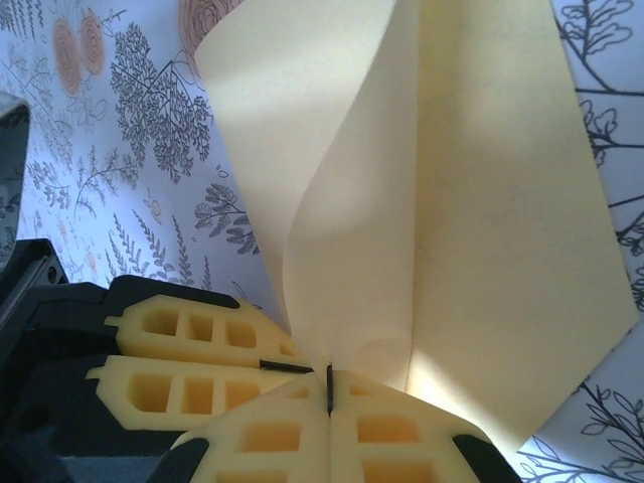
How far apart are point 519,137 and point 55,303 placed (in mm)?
120

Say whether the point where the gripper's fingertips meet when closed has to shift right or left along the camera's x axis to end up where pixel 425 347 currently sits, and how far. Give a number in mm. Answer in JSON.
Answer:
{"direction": "right", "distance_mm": 24}

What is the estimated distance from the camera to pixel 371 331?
0.097 m

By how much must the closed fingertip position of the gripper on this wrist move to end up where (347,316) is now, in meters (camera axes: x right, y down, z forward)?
(0.004, -0.017, 0.003)

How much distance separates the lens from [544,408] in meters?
0.082

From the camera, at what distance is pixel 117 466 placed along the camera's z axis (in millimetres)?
82

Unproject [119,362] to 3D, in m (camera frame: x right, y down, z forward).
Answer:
(-0.052, 0.031, 0.098)

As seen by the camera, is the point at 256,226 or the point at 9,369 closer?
the point at 9,369

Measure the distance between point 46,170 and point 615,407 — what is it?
364mm

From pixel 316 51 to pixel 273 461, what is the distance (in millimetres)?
92

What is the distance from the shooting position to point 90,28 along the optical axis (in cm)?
19.1

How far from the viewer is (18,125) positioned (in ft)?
0.254

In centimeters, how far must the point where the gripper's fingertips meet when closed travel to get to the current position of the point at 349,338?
1.3

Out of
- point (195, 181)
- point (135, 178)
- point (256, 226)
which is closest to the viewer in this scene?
point (256, 226)

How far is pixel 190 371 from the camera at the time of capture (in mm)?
104

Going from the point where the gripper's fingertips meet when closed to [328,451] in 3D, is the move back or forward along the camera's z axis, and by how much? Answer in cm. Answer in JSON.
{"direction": "back", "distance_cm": 3.4}

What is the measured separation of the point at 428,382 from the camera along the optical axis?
101 millimetres

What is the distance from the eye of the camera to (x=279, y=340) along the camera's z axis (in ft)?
0.411

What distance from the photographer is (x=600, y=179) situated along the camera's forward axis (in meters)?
0.067

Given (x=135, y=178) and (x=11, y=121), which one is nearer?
(x=11, y=121)

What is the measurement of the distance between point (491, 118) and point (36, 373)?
117 millimetres

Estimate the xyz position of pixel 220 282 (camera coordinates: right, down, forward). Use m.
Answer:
(-0.042, 0.017, 0.160)

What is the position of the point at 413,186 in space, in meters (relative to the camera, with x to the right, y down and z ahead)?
(0.019, -0.012, 0.087)

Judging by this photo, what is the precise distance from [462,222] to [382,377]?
45 millimetres

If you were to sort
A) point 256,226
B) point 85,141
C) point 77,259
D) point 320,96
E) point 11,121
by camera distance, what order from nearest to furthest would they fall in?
point 11,121
point 320,96
point 256,226
point 85,141
point 77,259

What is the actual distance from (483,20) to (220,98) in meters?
0.088

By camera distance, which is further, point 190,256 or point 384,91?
point 190,256
